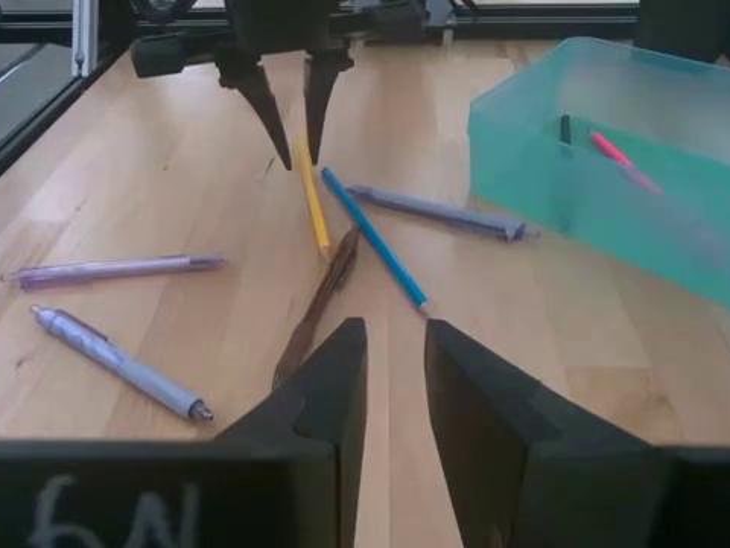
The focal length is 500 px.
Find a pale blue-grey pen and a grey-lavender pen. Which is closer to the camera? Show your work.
Pale blue-grey pen: pixel (79, 335), depth: about 27.7 cm
Grey-lavender pen: pixel (63, 274), depth: about 31.8 cm
Depths: 27.7 < 31.8
Closer: pale blue-grey pen
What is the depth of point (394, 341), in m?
0.28
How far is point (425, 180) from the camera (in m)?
0.40
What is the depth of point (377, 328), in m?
0.29
